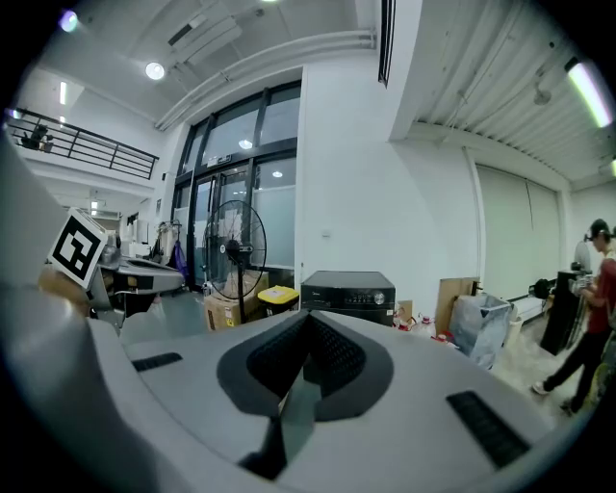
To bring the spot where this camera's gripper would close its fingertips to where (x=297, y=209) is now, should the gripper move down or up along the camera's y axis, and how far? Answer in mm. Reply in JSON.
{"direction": "up", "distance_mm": 434}

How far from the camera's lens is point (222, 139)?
271.1 centimetres

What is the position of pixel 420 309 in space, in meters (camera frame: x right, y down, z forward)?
(1.287, 0.809, 1.372)

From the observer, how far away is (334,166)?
165.5cm

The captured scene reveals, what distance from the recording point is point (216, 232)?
8.242ft

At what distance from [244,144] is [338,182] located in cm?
224.0

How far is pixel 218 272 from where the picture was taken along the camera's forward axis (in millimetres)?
2501

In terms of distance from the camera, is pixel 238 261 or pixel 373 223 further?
pixel 373 223

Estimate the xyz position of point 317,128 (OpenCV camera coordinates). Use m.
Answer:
(0.097, -1.548, 1.721)

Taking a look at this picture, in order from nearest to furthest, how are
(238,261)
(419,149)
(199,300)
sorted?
(238,261)
(419,149)
(199,300)

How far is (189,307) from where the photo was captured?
1.948 m

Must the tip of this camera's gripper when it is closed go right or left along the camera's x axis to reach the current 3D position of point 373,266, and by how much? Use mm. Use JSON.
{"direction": "right", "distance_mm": 714}

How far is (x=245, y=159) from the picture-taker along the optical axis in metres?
2.316

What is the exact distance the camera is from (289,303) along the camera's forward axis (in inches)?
58.21

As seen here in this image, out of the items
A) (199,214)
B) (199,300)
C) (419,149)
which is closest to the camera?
(419,149)

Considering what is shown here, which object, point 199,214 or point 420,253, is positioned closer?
point 420,253

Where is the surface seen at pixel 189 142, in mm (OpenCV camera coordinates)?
(-3521, -2870, 3009)

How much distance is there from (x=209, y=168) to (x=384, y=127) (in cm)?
331.1

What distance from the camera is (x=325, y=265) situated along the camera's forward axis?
5.451ft

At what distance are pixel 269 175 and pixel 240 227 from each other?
1.021m

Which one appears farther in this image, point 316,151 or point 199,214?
point 199,214

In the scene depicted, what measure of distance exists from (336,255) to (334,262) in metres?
0.081

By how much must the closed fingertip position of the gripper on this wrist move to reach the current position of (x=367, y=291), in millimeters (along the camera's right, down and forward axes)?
(350, 252, 710)

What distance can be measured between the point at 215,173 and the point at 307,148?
7.042 ft

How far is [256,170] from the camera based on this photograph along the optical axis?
2379 mm

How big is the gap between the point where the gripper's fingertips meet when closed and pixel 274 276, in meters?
2.369

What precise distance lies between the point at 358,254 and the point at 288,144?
6.524 ft
